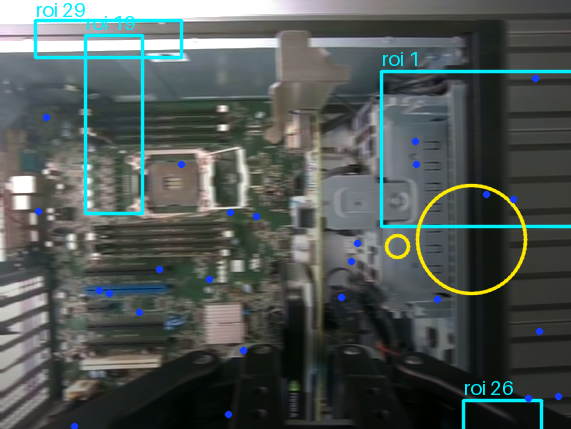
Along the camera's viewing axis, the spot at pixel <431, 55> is 277mm out.
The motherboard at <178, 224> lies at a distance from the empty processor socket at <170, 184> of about 45mm.
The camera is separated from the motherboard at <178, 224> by 392mm.
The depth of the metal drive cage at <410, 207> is 319mm.
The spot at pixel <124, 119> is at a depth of 388mm.
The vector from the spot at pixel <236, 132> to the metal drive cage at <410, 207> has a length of 204mm.
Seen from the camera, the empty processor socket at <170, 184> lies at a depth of 392mm.
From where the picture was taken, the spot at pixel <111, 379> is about 396mm away.
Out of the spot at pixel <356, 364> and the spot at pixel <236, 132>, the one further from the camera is the spot at pixel <236, 132>.
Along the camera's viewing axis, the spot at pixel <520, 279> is 399mm out.
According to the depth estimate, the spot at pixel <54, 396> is 389mm from the camera.
